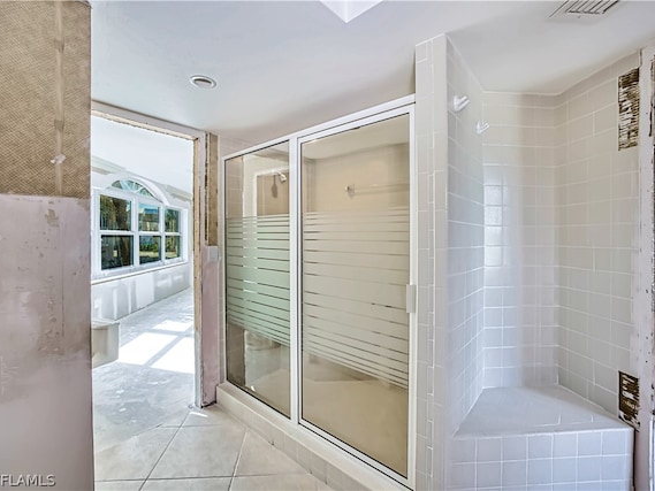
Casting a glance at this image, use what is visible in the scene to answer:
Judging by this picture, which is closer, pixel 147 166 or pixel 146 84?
pixel 146 84

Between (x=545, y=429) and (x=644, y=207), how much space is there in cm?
119

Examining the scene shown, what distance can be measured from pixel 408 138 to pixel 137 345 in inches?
171

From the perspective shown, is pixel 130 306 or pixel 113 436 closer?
pixel 113 436

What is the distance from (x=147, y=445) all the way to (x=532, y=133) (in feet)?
10.7

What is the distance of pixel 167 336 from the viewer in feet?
14.9

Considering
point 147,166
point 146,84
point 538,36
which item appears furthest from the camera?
point 147,166

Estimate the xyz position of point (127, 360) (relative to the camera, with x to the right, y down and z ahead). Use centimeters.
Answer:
(-229, 133, 364)

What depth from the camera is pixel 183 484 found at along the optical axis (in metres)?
1.78

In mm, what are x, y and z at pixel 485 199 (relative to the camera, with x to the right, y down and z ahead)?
(995, -289, 1877)

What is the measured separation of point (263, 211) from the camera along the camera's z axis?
2450mm

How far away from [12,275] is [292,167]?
1473 mm

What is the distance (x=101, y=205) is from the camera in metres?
5.40

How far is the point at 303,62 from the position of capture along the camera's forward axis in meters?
1.52

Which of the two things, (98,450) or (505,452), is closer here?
(505,452)

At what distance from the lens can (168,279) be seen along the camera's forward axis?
7458mm

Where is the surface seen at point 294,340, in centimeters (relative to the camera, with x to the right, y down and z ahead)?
(-22, 66, 212)

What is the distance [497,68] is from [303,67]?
102cm

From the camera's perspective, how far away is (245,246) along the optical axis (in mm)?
2532

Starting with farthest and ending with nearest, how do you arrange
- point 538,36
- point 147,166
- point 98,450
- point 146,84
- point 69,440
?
point 147,166, point 98,450, point 146,84, point 538,36, point 69,440

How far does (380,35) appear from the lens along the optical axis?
129cm

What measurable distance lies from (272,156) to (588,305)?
7.52ft

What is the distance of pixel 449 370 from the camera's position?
1.38 m
